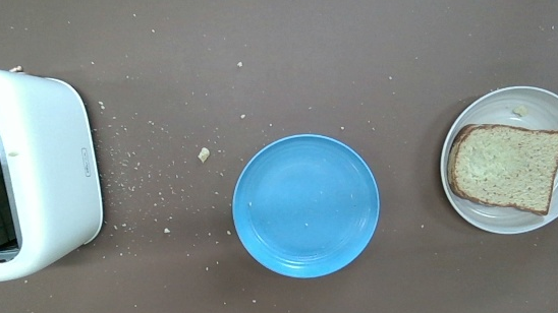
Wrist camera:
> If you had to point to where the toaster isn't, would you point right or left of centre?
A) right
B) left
A
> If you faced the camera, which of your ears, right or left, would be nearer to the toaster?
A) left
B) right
B
